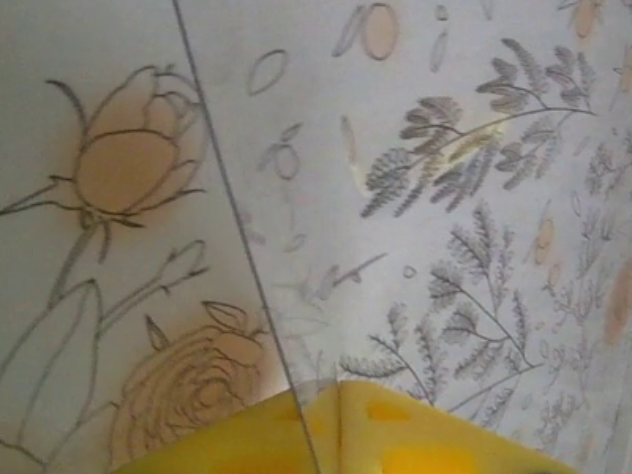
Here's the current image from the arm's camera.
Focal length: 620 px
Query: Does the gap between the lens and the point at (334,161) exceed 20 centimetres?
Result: Nope.
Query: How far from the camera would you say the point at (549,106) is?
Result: 15.6 centimetres.
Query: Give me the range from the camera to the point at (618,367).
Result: 28.0 centimetres.
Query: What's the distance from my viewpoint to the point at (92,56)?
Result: 6.5 centimetres.
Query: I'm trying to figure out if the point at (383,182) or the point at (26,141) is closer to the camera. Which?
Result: The point at (26,141).
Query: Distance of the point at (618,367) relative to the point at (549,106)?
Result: 17.3 centimetres.
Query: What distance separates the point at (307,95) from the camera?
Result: 9.0 centimetres.
